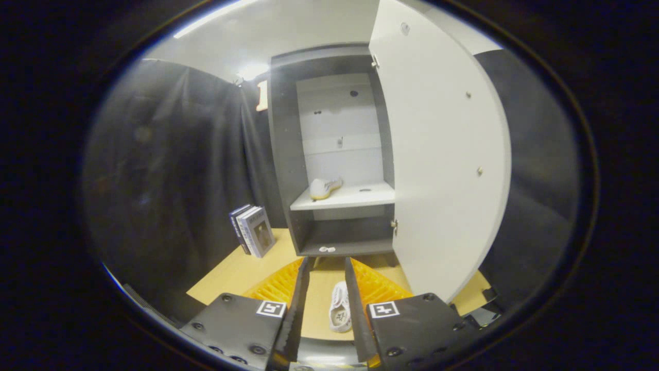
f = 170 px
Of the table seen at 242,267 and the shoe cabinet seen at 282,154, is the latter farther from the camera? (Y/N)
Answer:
N.
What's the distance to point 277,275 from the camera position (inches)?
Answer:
4.0 inches.
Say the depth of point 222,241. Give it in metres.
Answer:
0.809 metres.
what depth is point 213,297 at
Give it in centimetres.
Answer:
39.9 centimetres.
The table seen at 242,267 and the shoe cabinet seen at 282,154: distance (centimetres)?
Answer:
60.3 centimetres.
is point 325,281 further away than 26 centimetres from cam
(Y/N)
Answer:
Y.
